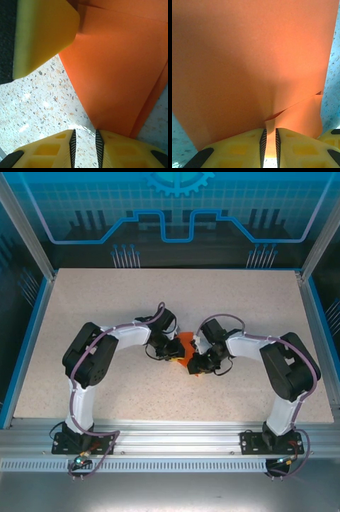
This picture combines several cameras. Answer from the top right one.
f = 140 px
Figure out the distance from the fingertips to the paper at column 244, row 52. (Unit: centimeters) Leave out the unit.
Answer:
5.9
